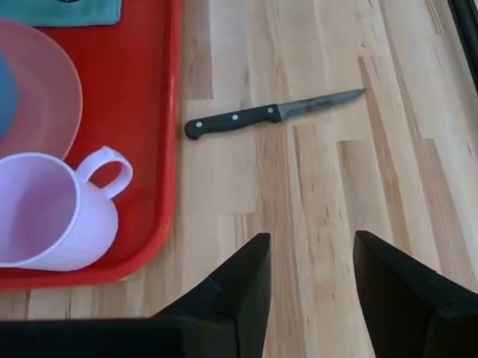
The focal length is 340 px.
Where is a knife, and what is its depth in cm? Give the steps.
Location: (232, 120)
Opposite edges: (186, 131), (361, 94)
Size in pixels = sqrt((361 - 186)**2 + (131 - 94)**2) = 179 px
Physical size ~ 20.5 cm
Depth = focal length * physical size / size in pixels = 340 * 20.5 / 179 = 38.9 cm
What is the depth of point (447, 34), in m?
0.434
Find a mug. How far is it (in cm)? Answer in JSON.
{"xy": [36, 218], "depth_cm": 30.3}
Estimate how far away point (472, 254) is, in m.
0.345
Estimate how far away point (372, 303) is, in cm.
8.9
